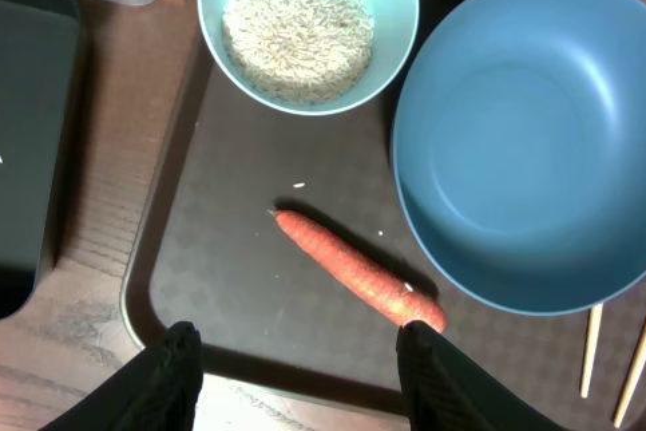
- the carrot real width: 23 mm.
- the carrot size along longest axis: 125 mm.
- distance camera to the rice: 261 mm.
